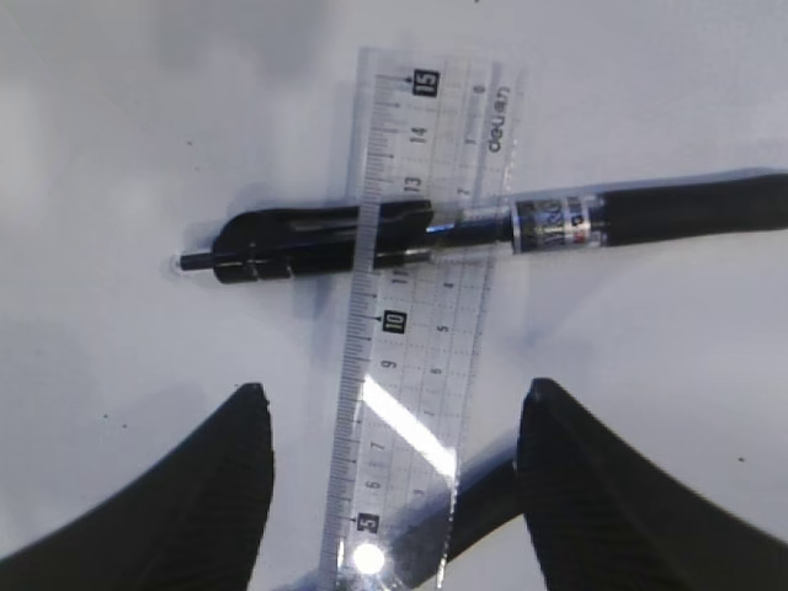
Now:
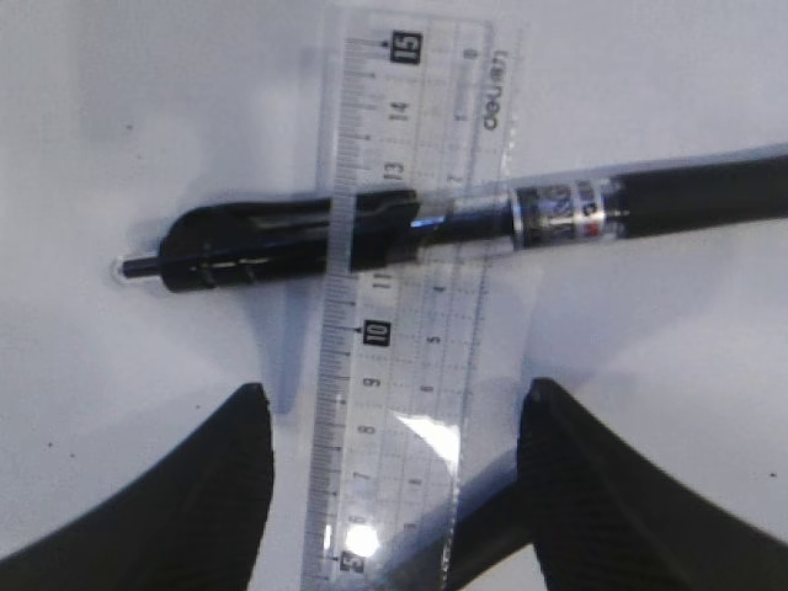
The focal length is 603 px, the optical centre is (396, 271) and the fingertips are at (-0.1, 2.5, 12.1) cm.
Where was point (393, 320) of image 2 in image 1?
[408, 311]
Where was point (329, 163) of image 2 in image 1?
[358, 176]
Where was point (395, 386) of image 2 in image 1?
[408, 368]
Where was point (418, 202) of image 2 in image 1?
[432, 211]
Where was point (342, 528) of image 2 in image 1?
[360, 492]
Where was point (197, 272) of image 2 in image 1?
[243, 267]
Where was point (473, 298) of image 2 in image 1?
[477, 294]
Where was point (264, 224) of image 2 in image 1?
[301, 227]
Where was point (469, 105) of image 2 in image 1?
[477, 131]
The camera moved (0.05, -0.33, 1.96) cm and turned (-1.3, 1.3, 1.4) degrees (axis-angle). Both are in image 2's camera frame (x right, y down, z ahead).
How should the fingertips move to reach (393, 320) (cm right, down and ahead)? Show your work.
Same point in image 1: (408, 311)
Lens distortion: small
With the camera's turn undone = (408, 311) rotated by (1.3, -1.3, -1.4) degrees = (395, 297)
Shift in y = 297 - 320 = -23 px
Pixels from centre = 297 - 271 = 26 px
Depth = (focal length × move down - pixels from centre × move ahead) / shift = (603 × (-0.33) - 26 × 1.96) / (-23) = (-198.99 - 50.96) / (-23) = -249.95 / (-23) = 10.9 cm
Right of the camera = (x - centre x) × depth / focal length = (393 - 396) × 10.9 / 603 = -0.1 cm
Down from the camera = (y - centre y) × depth / focal length = (320 - 271) × 10.9 / 603 = 0.9 cm
Offset = (right, down, depth) - fingertips = (-0.1, 0.9, 10.9) - (-0.1, 2.5, 12.1) = (0.0, -1.6, -1.2) cm
Between the fingers? no
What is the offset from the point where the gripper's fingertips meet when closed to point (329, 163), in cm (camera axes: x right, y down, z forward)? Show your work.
Same point in image 1: (358, 176)
Lens distortion: small
With the camera's turn undone = (358, 176) rotated by (1.3, -1.3, -1.4) degrees = (342, 163)
Shift in x = 342 - 329 = 13 px
Pixels from centre = 342 - 396 = -54 px
Depth = (focal length × move right - pixels from centre × move ahead) / shift = (603 × 0.05 - (-54) × 1.96) / 13 = (30.15 - (-105.84)) / 13 = 135.99 / 13 = 10.5 cm
Right of the camera = (x - centre x) × depth / focal length = (329 - 396) × 10.5 / 603 = -1.2 cm
Down from the camera = (y - centre y) × depth / focal length = (163 - 271) × 10.5 / 603 = -1.9 cm
Offset = (right, down, depth) - fingertips = (-1.2, -1.9, 10.5) - (-0.1, 2.5, 12.1) = (-1.1, -4.4, -1.6) cm
Between the fingers? no
